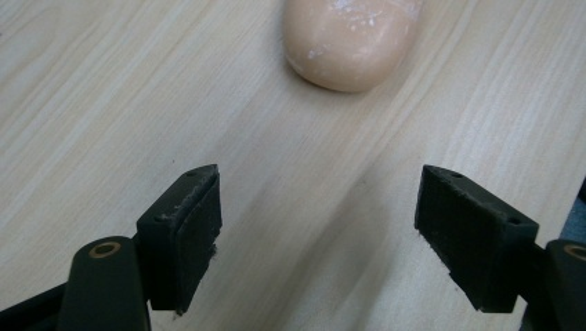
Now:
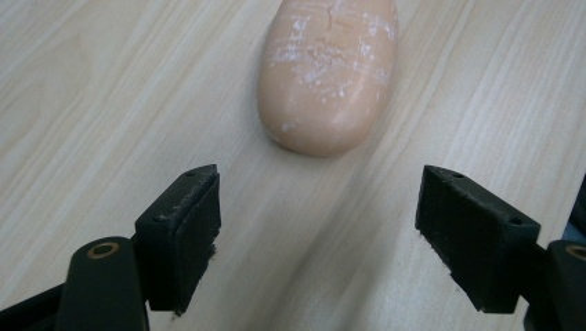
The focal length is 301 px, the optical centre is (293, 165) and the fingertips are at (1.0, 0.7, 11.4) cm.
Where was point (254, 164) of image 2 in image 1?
[275, 98]
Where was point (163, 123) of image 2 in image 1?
[183, 54]
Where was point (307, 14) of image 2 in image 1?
out of view
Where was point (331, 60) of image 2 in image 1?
out of view
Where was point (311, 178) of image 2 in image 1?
[332, 115]
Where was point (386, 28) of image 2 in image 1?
out of view
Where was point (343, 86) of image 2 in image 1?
[373, 15]
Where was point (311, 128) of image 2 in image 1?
[339, 56]
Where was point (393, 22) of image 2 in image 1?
out of view
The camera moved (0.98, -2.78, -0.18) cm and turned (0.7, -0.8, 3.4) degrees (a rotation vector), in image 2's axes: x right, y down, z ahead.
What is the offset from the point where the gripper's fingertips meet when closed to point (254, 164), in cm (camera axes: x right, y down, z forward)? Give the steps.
Same point in image 1: (275, 98)
Lens distortion: small
Without the rotation = (275, 98) rotated by (-0.7, 0.8, -3.4) degrees = (275, 103)
Shift in y = 103 - 164 = -61 px
Pixels from centre = 103 - 165 = -62 px
Depth = (focal length · move down - pixels from centre · move ahead) / shift = (301 · (-2.78) - (-62) · (-0.18)) / (-61) = (-836.78 - 11.16) / (-61) = -847.94 / (-61) = 13.9 cm
Right of the camera = (x - centre x) · depth / focal length = (254 - 293) · 13.9 / 301 = -1.8 cm
Down from the camera = (y - centre y) · depth / focal length = (164 - 165) · 13.9 / 301 = 0.0 cm
From the fingertips = (right, down, depth) - fingertips = (-1.8, 0.0, 13.9) - (1.0, 0.7, 11.4) = (-2.8, -0.7, 2.5) cm
Is that point where the fingertips would close? no
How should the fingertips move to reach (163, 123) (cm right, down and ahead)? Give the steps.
Same point in image 1: (183, 54)
Lens distortion: small
Without the rotation = (183, 54) rotated by (-0.7, 0.8, -3.4) degrees = (182, 65)
Shift in y = 65 - 123 = -58 px
Pixels from centre = 65 - 165 = -100 px
Depth = (focal length · move down - pixels from centre · move ahead) / shift = (301 · (-2.78) - (-100) · (-0.18)) / (-58) = (-836.78 - 18) / (-58) = -854.78 / (-58) = 14.7 cm
Right of the camera = (x - centre x) · depth / focal length = (163 - 293) · 14.7 / 301 = -6.3 cm
Down from the camera = (y - centre y) · depth / focal length = (123 - 165) · 14.7 / 301 = -2.1 cm
From the fingertips = (right, down, depth) - fingertips = (-6.3, -2.1, 14.7) - (1.0, 0.7, 11.4) = (-7.3, -2.8, 3.3) cm
Is that point where the fingertips would close? no
